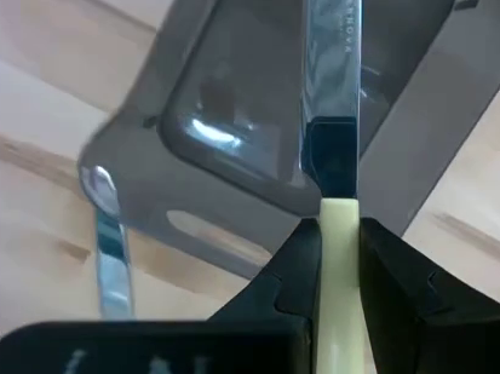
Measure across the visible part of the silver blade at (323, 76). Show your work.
Real size ≈ 1.5 cm
Opposite edges: (303, 76), (359, 77)
Size in pixels = √((359 − 303)² + (77 − 76)²) = 56 px
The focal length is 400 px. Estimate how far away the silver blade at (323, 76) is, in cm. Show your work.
Depth = focal length × real size / size in pixels = 400 × 1.5 / 56 = 10.7 cm
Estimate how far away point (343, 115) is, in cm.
10.6
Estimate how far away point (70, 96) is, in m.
0.229
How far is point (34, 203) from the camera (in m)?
0.245
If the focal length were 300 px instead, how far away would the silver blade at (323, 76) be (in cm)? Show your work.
Depth = focal length × real size / size in pixels = 300 × 1.5 / 56 = 8.0 cm
